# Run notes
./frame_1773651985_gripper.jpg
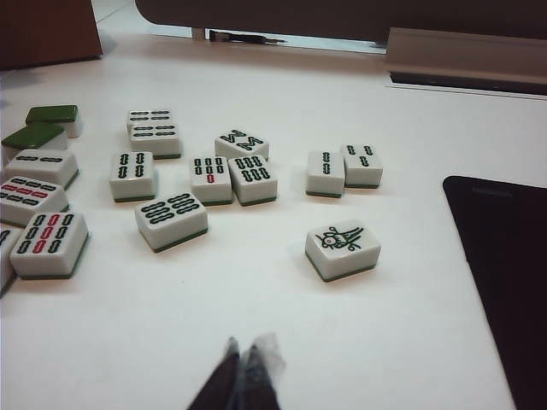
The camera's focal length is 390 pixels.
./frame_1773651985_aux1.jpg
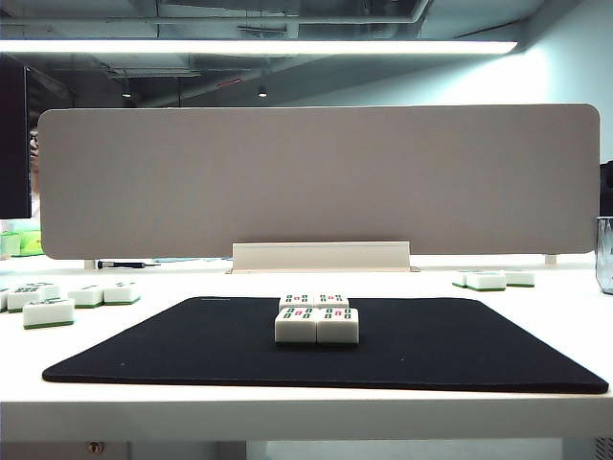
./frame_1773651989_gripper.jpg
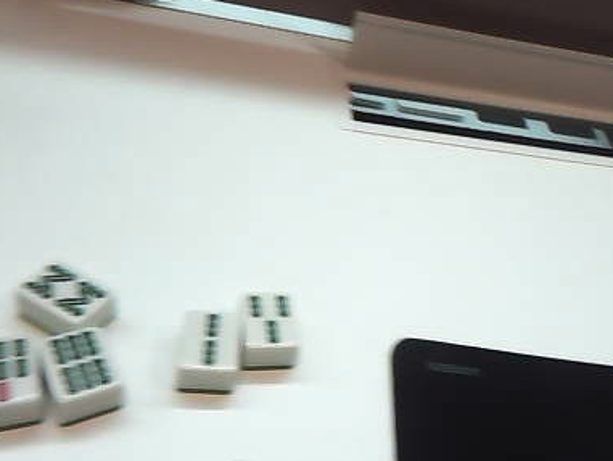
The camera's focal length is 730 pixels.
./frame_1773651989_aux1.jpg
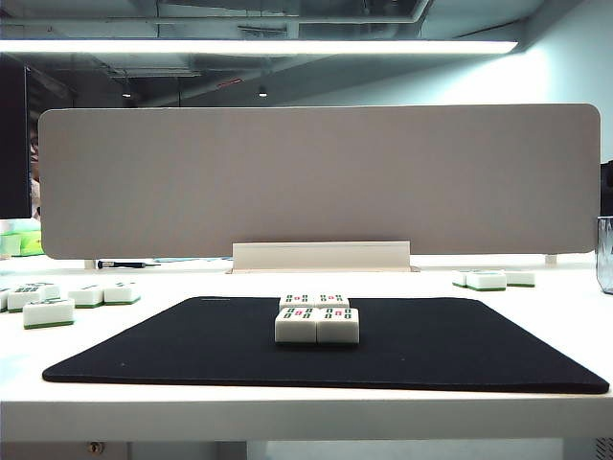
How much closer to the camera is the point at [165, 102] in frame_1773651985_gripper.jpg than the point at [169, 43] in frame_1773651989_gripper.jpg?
21 cm
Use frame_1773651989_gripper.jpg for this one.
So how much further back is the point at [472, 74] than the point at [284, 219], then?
Approx. 19 cm
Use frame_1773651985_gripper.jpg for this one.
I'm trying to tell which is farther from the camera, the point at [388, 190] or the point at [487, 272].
The point at [388, 190]
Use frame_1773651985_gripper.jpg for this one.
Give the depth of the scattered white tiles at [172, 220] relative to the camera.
Approx. 27 cm
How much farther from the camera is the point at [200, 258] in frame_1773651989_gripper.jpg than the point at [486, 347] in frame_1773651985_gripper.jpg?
26 cm
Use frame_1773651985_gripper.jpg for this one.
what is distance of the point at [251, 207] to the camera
Approx. 33 cm
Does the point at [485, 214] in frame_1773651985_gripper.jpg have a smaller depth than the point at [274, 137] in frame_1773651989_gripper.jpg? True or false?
True
